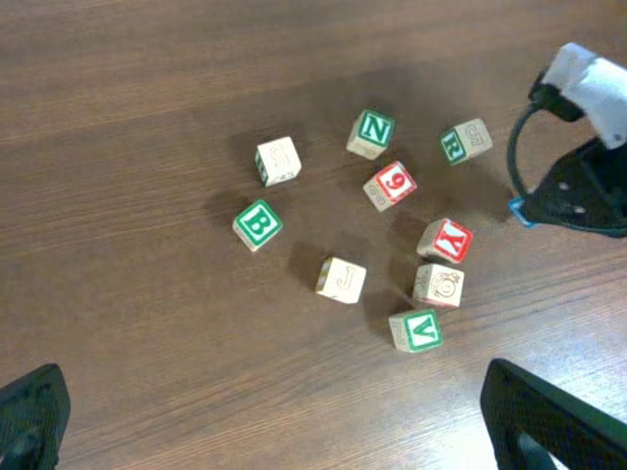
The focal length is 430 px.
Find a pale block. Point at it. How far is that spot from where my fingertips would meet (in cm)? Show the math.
Where the fingertips would meet: pixel (274, 385), depth ≈ 9.5 cm
Pale block: pixel (438, 286), depth ≈ 36.5 cm
Forward = object depth − fingertip depth = 36.5 − 9.5 = 27.0 cm
Right of the fingertips ≈ 13.8 cm
Down from the fingertips ≈ 1.0 cm
Distance = √(forward² + right² + down²) = √(27.0² + 13.8² + 1.0²) = 30.3 cm
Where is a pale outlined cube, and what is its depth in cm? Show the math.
Pixel: (342, 278)
Edges: (320, 273), (361, 287)
Apparent size = √((361 − 320)² + (287 − 273)²) = 43 px
Physical size ≈ 3.6 cm
Depth = focal length × physical size ÷ apparent size = 430 × 3.6 ÷ 43 = 36.0 cm
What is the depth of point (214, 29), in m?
0.41
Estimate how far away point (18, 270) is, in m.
0.35
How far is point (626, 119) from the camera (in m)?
0.28
